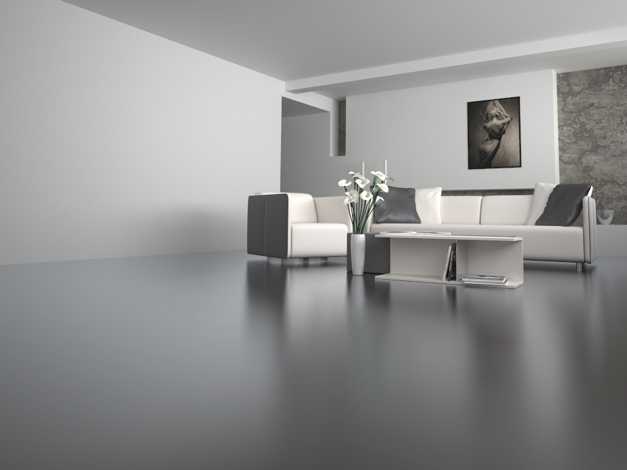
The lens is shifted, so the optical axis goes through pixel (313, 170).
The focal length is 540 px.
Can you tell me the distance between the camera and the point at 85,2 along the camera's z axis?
526cm

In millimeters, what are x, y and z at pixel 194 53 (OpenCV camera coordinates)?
(-1471, -1444, 6661)

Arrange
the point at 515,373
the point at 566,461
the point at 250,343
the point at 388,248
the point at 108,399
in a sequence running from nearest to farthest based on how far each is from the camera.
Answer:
the point at 566,461, the point at 108,399, the point at 515,373, the point at 250,343, the point at 388,248

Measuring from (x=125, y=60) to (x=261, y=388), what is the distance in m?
5.13

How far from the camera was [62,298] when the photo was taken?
2.79 meters

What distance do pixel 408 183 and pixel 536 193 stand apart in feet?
9.40

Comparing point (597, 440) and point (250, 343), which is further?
point (250, 343)

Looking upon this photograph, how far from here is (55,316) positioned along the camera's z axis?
7.55ft

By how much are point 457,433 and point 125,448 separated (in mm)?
647

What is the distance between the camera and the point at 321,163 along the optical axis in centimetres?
933

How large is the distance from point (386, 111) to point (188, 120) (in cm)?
349

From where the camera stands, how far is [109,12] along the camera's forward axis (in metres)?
5.51

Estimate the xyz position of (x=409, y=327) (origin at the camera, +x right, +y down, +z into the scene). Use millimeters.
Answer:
(384, 629, 2163)

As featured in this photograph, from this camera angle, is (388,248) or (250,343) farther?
(388,248)

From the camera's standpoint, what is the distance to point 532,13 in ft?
17.7

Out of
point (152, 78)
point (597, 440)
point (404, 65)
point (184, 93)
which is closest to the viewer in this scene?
point (597, 440)

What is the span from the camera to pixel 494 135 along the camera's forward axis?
7.73 meters

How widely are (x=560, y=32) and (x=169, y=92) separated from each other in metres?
4.45

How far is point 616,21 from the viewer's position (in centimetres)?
559

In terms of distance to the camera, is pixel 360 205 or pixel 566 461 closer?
pixel 566 461

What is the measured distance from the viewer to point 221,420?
1.15 meters

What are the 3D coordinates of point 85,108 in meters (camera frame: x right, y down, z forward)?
(-2.28, -0.62, 5.38)

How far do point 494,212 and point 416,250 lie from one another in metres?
2.16
